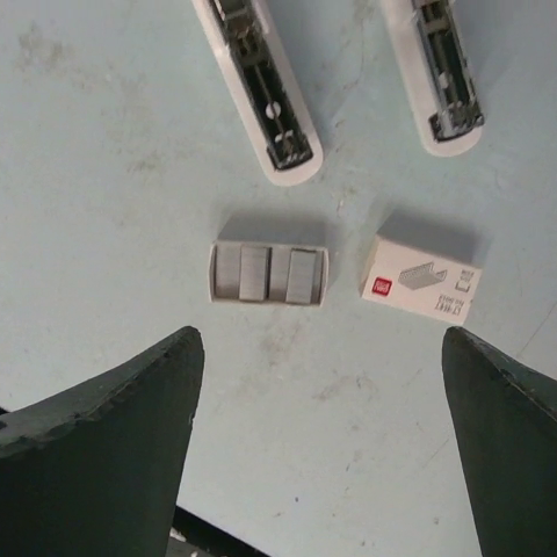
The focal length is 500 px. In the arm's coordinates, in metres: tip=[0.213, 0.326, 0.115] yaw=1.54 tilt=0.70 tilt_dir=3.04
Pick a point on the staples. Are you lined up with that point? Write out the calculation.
Staples: pixel (268, 272)
Going straight down, the gripper lands at: (312, 279)
Error right in the image ≈ -0.021 m
Error up in the image ≈ 0.003 m
Image right, in the arm's axes = (cos(yaw), sin(yaw)) = (cos(1.54), sin(1.54)) = (0.031, 1.000)
Image up, in the arm's axes = (-sin(yaw), cos(yaw)) = (-1.000, 0.031)
Move = error right × image right + error up × image up = -0.021 × (0.031, 1.000) + 0.003 × (-1.000, 0.031) = (-0.004, -0.021) m
Goal = tip + move = (0.213, 0.326) + (-0.004, -0.021) = (0.209, 0.305) m
Distance to move = √((-0.004)² + (-0.021)²) = 0.021 m
Lined up (within 0.02 m)? 0.021 ≥ 0.02, so no
